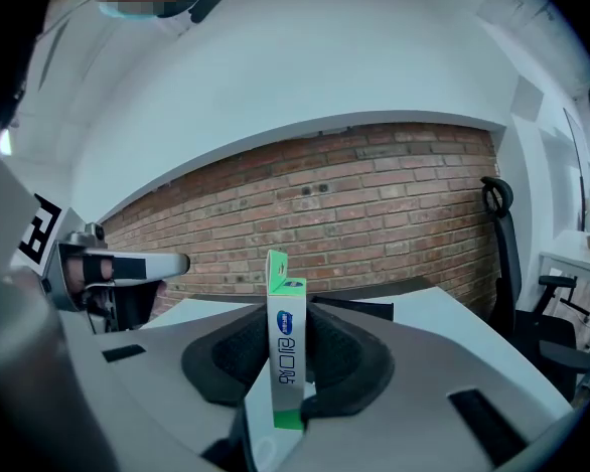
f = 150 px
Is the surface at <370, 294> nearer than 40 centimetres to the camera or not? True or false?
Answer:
false
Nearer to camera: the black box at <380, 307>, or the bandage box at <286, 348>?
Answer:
the bandage box
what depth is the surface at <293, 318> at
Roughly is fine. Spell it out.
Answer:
nine centimetres
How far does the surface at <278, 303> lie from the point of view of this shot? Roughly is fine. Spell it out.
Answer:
nine centimetres
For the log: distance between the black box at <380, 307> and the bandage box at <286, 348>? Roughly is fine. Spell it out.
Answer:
thirty-eight centimetres
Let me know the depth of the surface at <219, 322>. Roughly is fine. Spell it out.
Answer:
seven centimetres
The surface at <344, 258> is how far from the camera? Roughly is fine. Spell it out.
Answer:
sixty-one centimetres
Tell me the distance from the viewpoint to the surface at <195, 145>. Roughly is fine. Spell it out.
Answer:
fifty-one centimetres
